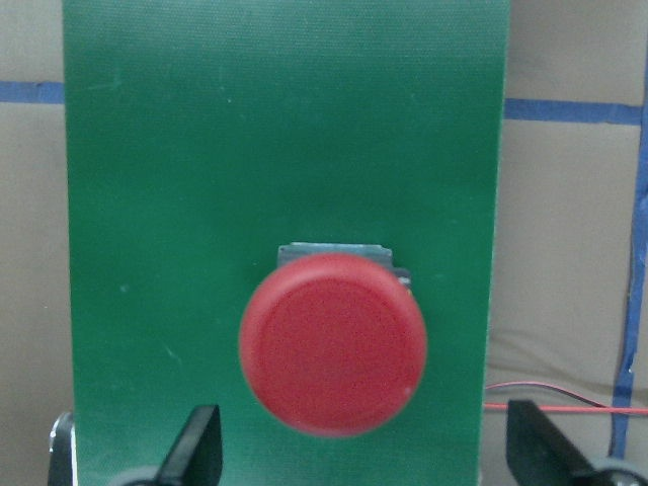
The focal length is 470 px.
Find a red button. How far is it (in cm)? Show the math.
Location: (334, 343)
Edges: (240, 344), (425, 344)
Size in the image = 425 - 240 = 185 px
Real size ≈ 5.4 cm
Depth = focal length * real size / size in the image = 470 * 5.4 / 185 = 13.7 cm
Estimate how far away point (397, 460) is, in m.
0.173
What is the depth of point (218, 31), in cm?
15.7
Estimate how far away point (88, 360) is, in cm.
16.9
